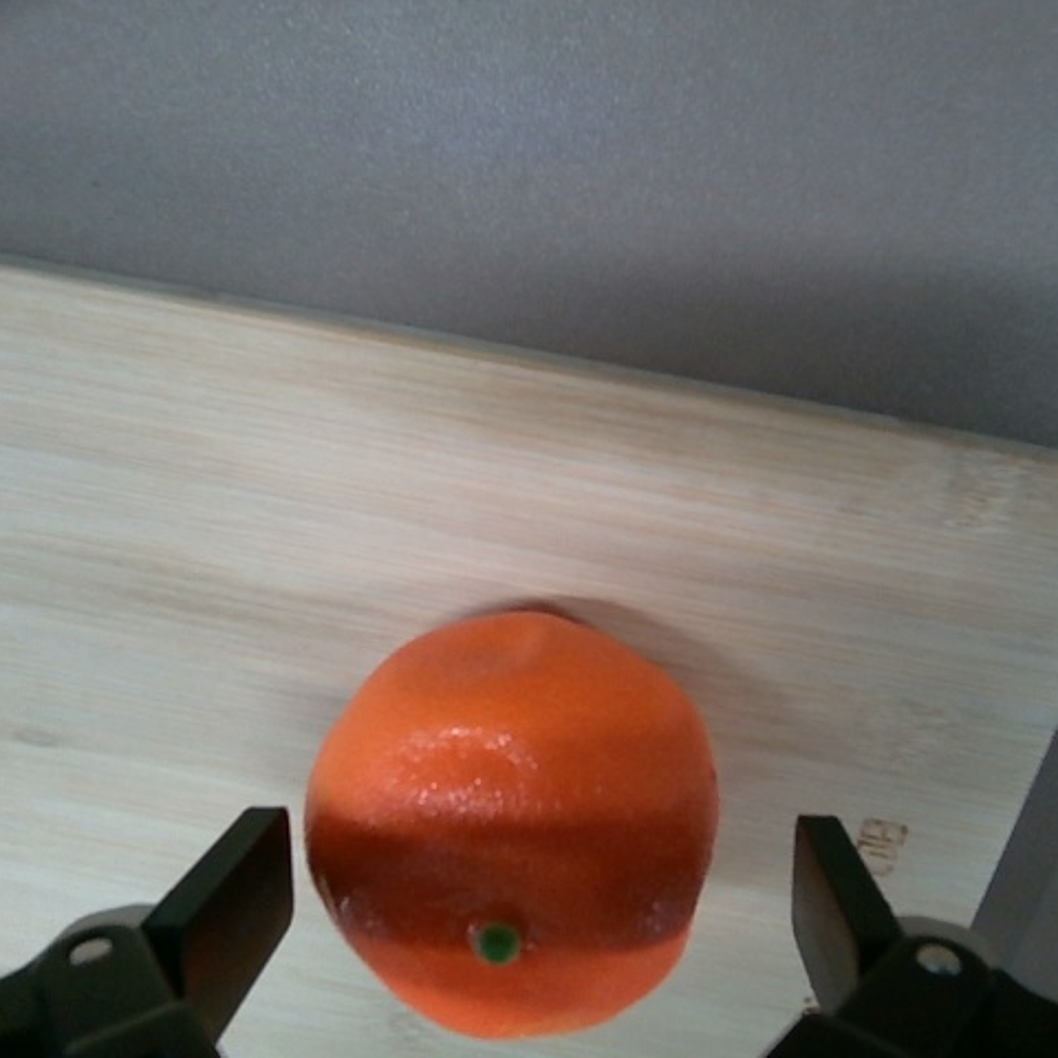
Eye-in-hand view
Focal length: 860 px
**Question:** will need to grip the orange, how wide is it
(in cm) No need to be exact.
**Answer:** It's about 7 centimetres across.

**Question:** distance from camera to the orange? (in cm) No need to be exact.
**Answer:** 13 centimetres, roughly.

